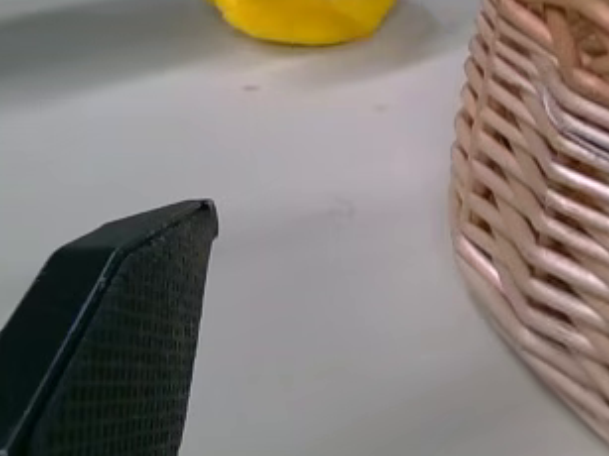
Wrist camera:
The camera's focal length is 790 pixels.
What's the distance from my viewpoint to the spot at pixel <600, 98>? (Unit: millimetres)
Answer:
I'd say 145 mm.
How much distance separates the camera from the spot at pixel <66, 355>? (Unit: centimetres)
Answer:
Estimated at 6.7 cm.
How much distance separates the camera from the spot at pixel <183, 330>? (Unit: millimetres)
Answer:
The camera is 92 mm from the spot at pixel <183, 330>.
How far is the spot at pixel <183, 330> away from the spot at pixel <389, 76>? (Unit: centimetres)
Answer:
About 25.6 cm apart.
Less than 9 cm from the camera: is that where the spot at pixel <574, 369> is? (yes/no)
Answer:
no
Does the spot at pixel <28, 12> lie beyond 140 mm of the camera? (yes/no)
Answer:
yes
